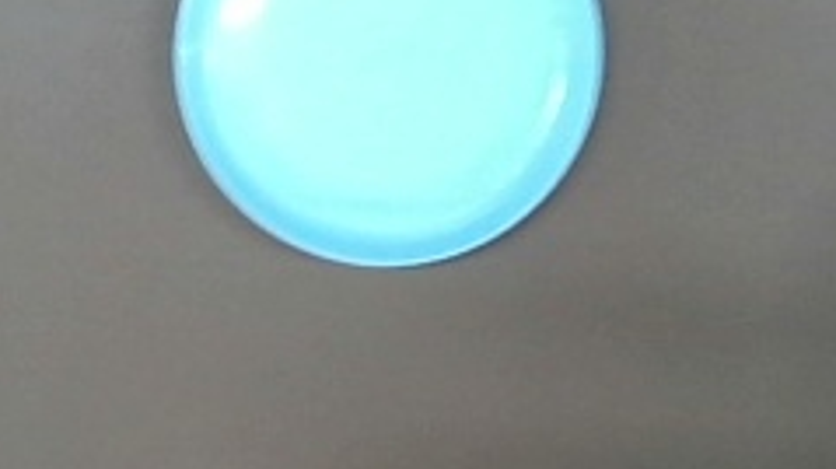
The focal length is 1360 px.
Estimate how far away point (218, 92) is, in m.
0.608
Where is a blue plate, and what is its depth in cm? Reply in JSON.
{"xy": [390, 26], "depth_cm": 60.8}
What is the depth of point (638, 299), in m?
0.626
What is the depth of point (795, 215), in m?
0.623
